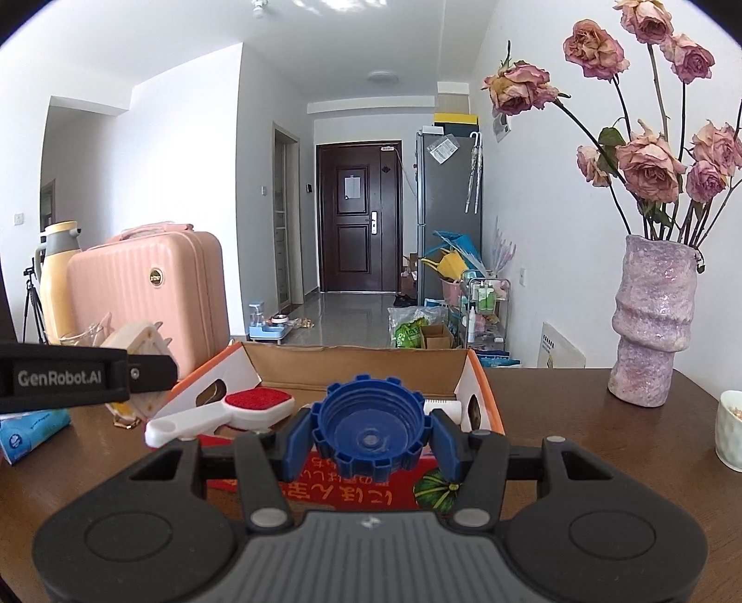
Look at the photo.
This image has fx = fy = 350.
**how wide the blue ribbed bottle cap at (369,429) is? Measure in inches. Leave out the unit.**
1.8

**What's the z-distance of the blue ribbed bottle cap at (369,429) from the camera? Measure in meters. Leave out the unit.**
0.140

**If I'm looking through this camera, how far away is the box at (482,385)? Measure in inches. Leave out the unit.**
13.4

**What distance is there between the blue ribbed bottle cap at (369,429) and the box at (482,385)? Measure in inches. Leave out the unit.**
9.1

